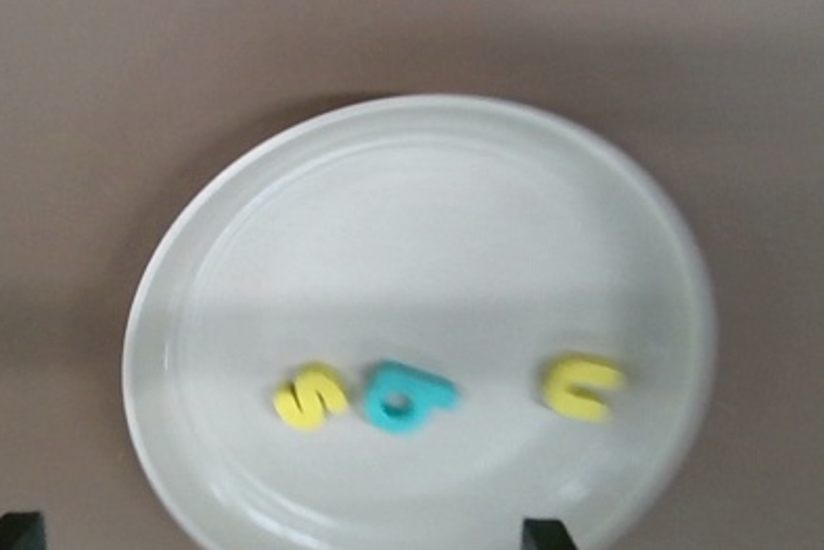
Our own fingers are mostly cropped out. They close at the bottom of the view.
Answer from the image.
Q1. For the beige plate at (419, 348), what's the left/right correction for the gripper? Report lengths in cm. Format: JSON Use signs: + is left.
A1. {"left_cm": -3.9}

Q2. How far forward is the beige plate at (419, 348), measured from the fingertips along where the gripper points? Report lengths in cm. Format: JSON
A2. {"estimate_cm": 13.0}

